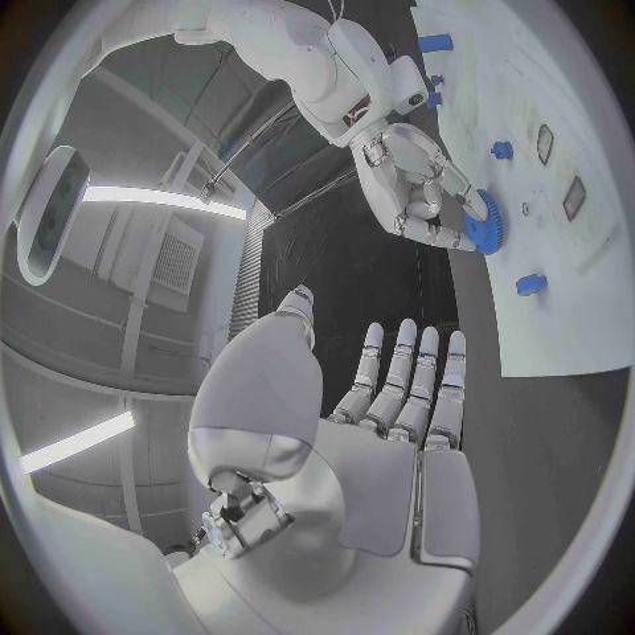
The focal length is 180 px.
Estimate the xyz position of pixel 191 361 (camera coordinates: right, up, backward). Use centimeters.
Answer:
(-182.3, -48.3, -218.3)

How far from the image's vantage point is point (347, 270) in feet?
3.251

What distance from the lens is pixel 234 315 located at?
73.01 inches

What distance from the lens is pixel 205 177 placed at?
2.276 metres

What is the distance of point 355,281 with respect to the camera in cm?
94.9

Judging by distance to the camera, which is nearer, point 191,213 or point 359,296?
point 359,296

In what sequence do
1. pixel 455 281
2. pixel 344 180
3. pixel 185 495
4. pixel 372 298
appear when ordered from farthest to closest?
pixel 185 495 → pixel 344 180 → pixel 372 298 → pixel 455 281

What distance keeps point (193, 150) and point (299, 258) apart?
100.19 inches

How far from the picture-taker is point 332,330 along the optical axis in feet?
3.306

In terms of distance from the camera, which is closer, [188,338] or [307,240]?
[307,240]

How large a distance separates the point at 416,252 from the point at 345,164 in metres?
0.771

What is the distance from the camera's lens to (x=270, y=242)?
5.218 feet

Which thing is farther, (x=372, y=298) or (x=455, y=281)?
(x=372, y=298)

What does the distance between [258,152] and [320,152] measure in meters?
0.438

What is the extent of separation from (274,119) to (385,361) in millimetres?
949

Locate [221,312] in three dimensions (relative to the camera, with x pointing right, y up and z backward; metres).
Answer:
(-1.272, 0.070, -2.166)

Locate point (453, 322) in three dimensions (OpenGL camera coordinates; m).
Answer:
(0.529, -0.008, -0.599)

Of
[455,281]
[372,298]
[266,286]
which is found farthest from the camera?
[266,286]

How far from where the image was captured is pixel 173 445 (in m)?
1.811

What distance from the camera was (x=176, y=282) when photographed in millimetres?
2023

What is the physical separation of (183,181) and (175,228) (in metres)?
0.552

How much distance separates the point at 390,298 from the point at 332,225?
0.567 meters

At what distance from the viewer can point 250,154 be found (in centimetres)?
103.4
